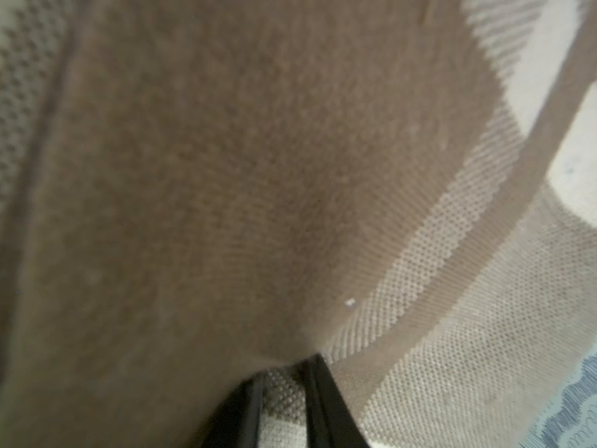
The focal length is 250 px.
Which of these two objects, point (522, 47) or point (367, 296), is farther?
point (367, 296)

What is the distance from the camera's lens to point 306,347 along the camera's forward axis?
88 millimetres

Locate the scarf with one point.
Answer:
[202,194]

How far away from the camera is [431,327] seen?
0.106m

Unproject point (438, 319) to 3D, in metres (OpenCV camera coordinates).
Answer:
(0.056, 0.036, 0.105)

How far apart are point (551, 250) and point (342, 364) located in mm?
92

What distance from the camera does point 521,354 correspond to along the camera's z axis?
0.394 ft

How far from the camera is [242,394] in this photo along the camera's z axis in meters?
0.071

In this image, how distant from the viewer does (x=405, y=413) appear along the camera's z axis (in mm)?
110

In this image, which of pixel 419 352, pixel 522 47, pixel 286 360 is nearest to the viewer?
pixel 522 47

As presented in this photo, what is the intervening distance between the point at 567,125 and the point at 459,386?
101 mm

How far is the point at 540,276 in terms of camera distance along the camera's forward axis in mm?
108

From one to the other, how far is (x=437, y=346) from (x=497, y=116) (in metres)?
0.084

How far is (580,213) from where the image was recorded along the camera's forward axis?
0.100 meters

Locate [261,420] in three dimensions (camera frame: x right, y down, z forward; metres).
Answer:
(-0.013, 0.061, 0.084)

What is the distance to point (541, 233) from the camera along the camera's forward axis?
10.1cm

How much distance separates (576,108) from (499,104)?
0.029 meters

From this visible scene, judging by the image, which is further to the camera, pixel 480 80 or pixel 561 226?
pixel 561 226
